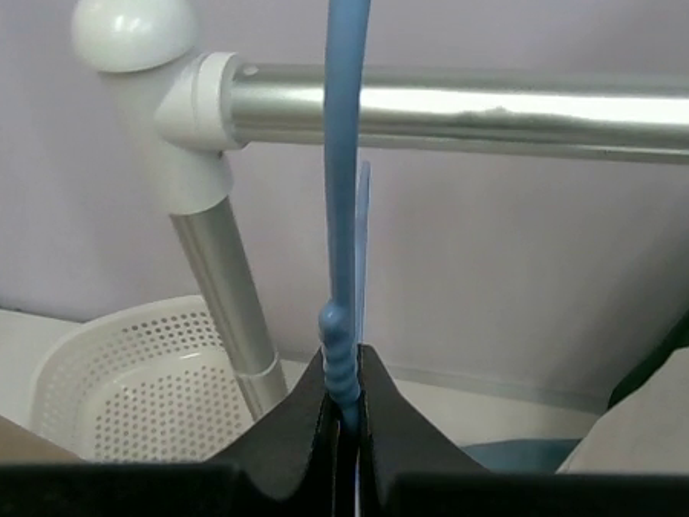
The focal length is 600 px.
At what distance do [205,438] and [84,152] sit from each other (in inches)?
12.73

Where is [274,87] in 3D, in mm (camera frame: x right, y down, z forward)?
(-17, -42, 149)

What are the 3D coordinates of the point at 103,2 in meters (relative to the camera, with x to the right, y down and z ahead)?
(-0.056, -0.059, 0.141)

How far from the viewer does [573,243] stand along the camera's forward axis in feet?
1.601

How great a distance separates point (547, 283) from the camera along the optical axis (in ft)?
1.745

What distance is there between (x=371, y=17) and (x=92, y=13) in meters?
0.277

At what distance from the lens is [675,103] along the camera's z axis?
0.416ft

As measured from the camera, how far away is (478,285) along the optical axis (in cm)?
55.5

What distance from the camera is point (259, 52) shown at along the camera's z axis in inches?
16.94

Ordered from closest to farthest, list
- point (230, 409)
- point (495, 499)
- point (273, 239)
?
point (495, 499)
point (273, 239)
point (230, 409)

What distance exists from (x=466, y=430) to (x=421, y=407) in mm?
54

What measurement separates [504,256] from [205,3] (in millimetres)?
308

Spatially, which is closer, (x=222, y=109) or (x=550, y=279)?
(x=222, y=109)

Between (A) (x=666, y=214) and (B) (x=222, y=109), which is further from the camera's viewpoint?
(A) (x=666, y=214)

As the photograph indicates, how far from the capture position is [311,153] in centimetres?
48.7

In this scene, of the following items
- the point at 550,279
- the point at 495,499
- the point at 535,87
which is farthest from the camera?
the point at 550,279

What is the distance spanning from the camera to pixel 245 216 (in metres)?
0.568

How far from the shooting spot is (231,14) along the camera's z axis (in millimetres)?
413

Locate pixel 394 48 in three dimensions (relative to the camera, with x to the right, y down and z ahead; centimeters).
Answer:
(3.3, -13.9, 40.1)

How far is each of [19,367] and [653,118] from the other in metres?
0.812

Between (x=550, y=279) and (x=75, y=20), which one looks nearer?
(x=75, y=20)

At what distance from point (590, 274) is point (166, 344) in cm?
48.2

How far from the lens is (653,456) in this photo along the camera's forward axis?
451mm
